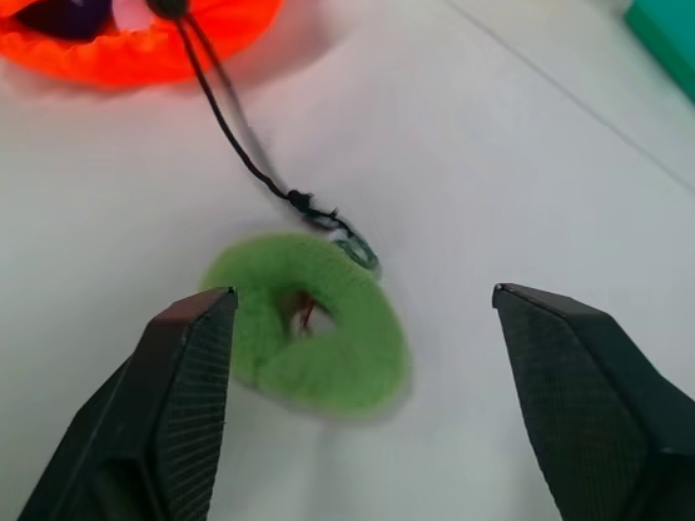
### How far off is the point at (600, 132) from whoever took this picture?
29.1 cm.

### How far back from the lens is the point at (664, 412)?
6.2 cm.

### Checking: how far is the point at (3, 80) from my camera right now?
19.8 cm.

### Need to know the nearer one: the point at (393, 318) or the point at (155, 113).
The point at (393, 318).

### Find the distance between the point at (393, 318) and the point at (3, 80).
18.7 cm.

